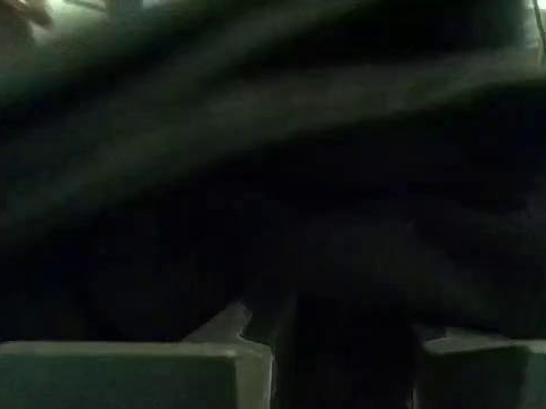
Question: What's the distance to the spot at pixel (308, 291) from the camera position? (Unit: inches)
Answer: Looks like 3.4 in.

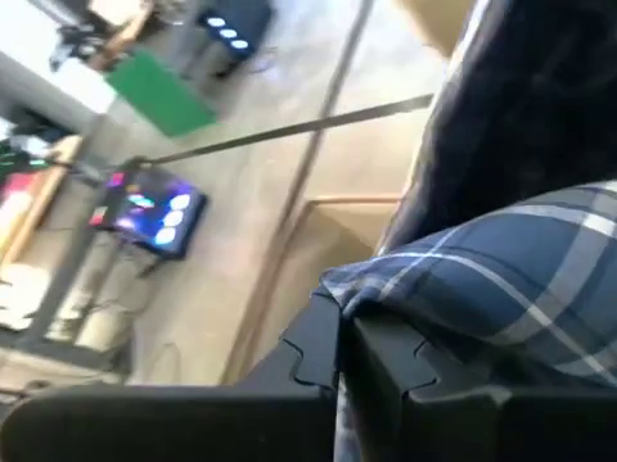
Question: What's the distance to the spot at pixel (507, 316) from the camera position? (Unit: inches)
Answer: Looks like 3.5 in.

